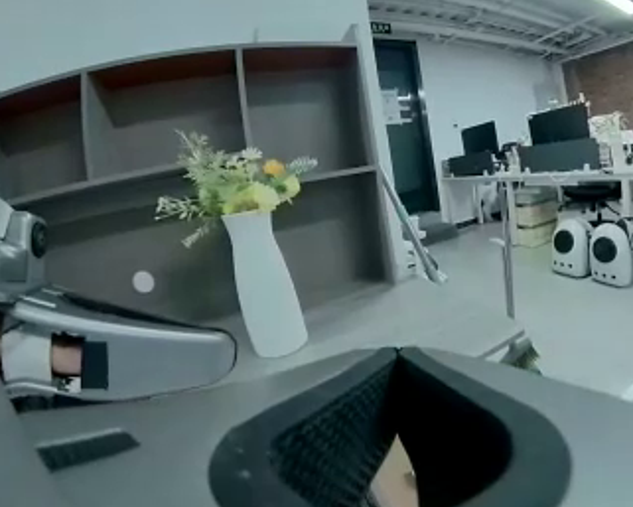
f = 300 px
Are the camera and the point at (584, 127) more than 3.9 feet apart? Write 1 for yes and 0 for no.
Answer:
1
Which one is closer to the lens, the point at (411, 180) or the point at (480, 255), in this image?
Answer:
the point at (480, 255)
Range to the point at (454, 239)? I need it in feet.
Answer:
11.2 feet
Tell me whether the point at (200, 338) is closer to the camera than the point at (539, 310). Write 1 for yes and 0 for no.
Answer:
1
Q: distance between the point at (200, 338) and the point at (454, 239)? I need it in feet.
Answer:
12.3 feet
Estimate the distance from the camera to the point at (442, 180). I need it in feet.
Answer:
11.9 feet
